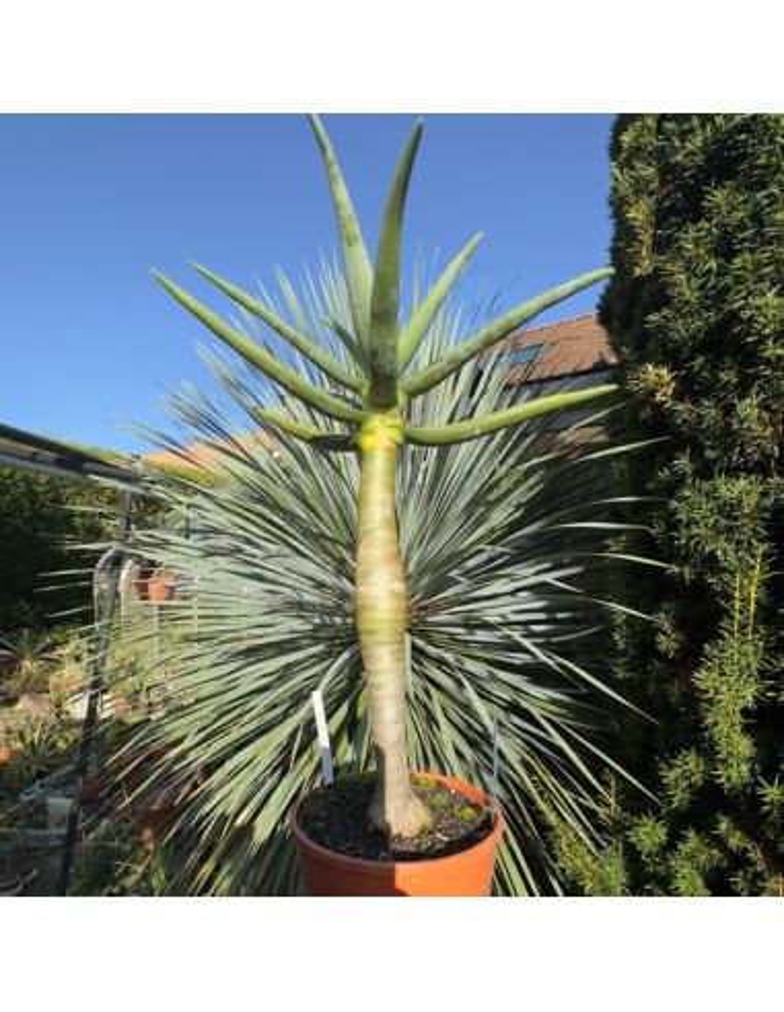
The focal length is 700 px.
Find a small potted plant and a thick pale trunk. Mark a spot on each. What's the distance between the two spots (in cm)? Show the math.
Small potted plant: pixel (379, 562), depth ≈ 83.6 cm
Thick pale trunk: pixel (385, 634), depth ≈ 82.8 cm
Difference in the image plane ≈ 8.5 cm
Depth difference = 83.6 - 82.8 = 0.8 cm
Straight-line distance = sqrt(difference in the image plane^2 + depth difference^2) = sqrt(8.5^2 + 0.8^2) = 8.5 cm
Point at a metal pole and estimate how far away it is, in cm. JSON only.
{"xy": [95, 690], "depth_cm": 159.1}
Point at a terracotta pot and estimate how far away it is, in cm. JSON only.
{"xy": [402, 873], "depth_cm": 80.4}
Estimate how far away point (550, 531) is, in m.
1.602
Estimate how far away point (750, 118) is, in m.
1.001
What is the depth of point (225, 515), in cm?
164.7
